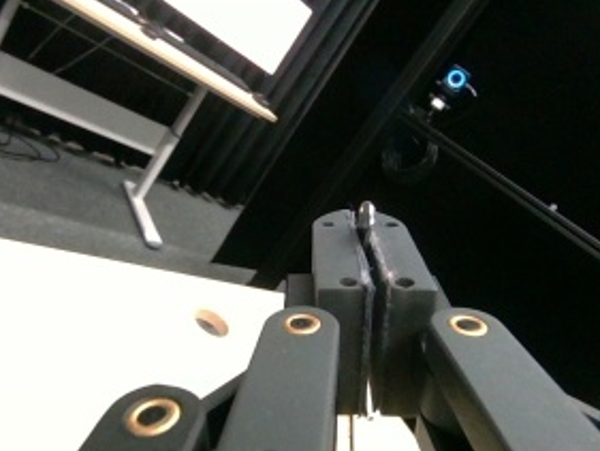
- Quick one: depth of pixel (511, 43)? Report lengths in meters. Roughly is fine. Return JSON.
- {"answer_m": 1.5}
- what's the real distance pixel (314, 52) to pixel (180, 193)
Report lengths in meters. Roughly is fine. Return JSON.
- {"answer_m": 1.1}
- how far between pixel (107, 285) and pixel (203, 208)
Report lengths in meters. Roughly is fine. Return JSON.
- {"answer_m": 2.2}
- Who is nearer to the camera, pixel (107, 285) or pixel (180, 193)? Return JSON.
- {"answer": "pixel (107, 285)"}
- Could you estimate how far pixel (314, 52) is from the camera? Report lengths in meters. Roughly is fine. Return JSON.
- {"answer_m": 2.6}
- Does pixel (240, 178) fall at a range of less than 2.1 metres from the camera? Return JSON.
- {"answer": false}
